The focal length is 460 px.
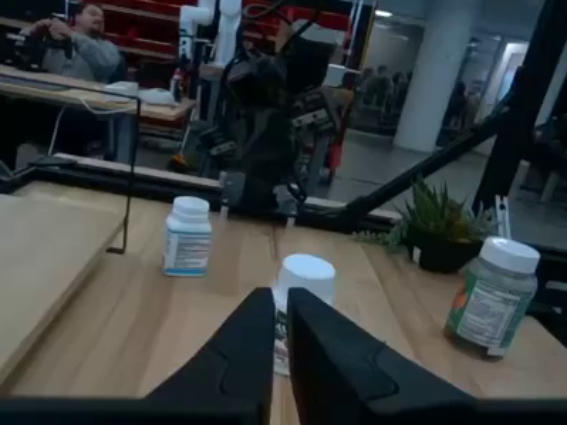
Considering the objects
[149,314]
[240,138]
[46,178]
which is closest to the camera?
[149,314]

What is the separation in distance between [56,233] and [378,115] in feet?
15.153

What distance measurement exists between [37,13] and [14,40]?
180.1cm

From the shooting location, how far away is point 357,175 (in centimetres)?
376.4

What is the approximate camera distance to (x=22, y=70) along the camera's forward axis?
269.4 cm

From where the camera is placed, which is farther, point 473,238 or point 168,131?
point 168,131

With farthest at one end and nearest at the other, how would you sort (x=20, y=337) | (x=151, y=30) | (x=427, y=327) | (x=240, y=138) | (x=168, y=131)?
(x=151, y=30), (x=168, y=131), (x=240, y=138), (x=427, y=327), (x=20, y=337)

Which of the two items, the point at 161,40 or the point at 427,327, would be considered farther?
the point at 161,40

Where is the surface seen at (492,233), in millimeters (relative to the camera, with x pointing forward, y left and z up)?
(665, -289, -31)

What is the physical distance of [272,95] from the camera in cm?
59.3

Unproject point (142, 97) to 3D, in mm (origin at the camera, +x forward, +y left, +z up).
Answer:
(2268, 704, 573)

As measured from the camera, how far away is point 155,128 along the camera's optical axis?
224.6 centimetres

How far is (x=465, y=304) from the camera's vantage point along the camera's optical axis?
0.483m

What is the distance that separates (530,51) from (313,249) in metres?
0.421

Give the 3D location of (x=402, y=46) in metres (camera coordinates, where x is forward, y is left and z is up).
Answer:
(4.654, -1.147, 1.613)

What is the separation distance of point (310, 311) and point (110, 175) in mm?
760

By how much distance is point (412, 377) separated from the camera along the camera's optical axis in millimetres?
65

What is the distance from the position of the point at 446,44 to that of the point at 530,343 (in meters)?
4.642

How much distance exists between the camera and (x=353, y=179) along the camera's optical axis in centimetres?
367.0

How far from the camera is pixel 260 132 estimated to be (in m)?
0.613

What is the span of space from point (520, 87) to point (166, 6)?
13.737ft

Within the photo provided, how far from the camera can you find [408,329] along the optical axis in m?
0.508
